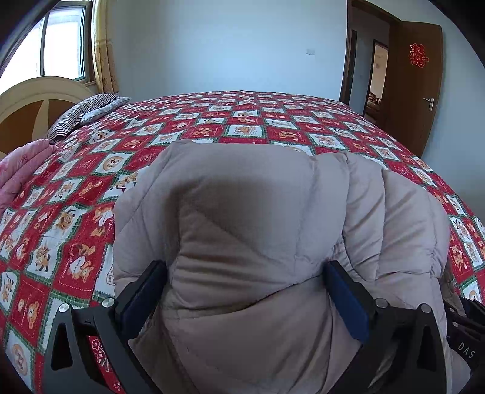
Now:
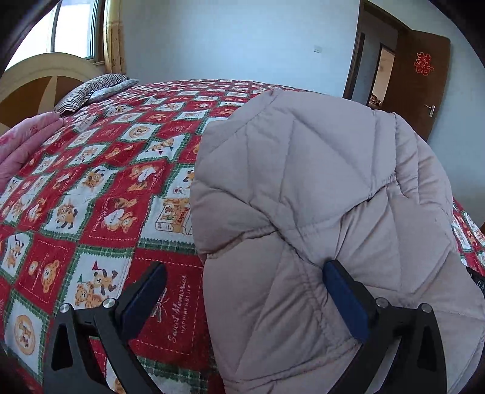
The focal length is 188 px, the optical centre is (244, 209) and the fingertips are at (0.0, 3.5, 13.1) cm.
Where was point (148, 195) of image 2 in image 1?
[103, 243]
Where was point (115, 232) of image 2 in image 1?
[77, 281]
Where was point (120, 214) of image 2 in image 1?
[82, 262]
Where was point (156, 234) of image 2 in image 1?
[106, 288]
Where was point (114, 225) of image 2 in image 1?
[76, 273]
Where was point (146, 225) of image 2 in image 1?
[100, 277]
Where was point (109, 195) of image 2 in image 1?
[74, 241]
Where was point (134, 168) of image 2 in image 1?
[97, 210]
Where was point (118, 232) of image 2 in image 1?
[79, 281]
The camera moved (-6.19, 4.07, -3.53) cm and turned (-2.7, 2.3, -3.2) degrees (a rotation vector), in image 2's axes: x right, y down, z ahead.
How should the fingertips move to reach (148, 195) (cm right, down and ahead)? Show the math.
In image 1: (103, 243)
Lens distortion: too large to triangulate
Depth by eye ≈ 21.0 cm
Right of the camera ≈ -12.0 cm
Down from the camera ≈ -1.8 cm
Offset = (right, down, depth) - fingertips = (-12.0, -1.8, 21.0) - (0.0, 3.5, 13.1) = (-12.0, -5.3, 7.9) cm
Is that point where the fingertips would close? no
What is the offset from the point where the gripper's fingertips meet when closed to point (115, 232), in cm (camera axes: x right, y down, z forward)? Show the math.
In image 1: (77, 281)
Lens distortion: too large to triangulate
Depth by eye ≈ 16.9 cm
Right of the camera ≈ -14.1 cm
Down from the camera ≈ 2.6 cm
Offset = (right, down, depth) - fingertips = (-14.1, 2.6, 16.9) - (0.0, 3.5, 13.1) = (-14.1, -0.9, 3.8) cm
Is that point where the fingertips would close? no
